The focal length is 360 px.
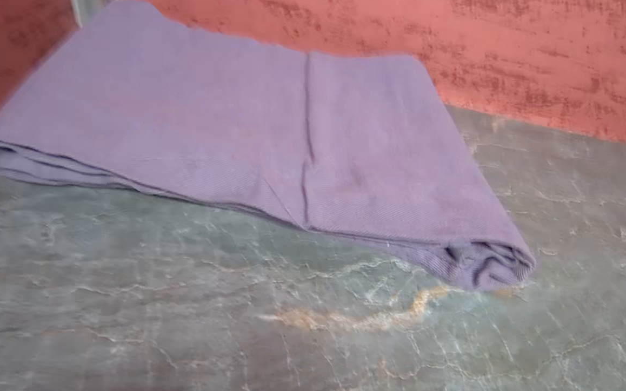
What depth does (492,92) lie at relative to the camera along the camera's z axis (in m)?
0.46

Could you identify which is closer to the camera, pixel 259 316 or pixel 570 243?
pixel 259 316

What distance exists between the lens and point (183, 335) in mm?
180

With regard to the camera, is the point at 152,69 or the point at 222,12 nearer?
the point at 152,69

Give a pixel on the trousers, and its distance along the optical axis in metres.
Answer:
[231,128], 0.266 metres

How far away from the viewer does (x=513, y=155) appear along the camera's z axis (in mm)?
379

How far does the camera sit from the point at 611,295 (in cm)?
26.3

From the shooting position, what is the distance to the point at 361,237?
234mm

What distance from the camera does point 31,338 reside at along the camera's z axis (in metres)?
0.16

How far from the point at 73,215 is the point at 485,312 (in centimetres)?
26.5

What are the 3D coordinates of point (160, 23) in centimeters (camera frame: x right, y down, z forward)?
(-14.5, -15.2, 34.7)

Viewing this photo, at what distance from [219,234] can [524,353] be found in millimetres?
195

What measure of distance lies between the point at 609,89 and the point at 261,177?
0.44 meters

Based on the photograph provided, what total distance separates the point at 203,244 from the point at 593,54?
0.46 meters

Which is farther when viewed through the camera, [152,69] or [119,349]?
[152,69]

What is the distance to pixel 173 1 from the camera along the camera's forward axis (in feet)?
1.40

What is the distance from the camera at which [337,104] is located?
338 millimetres

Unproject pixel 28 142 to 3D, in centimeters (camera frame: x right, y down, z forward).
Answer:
(-15.7, -2.7, 19.5)
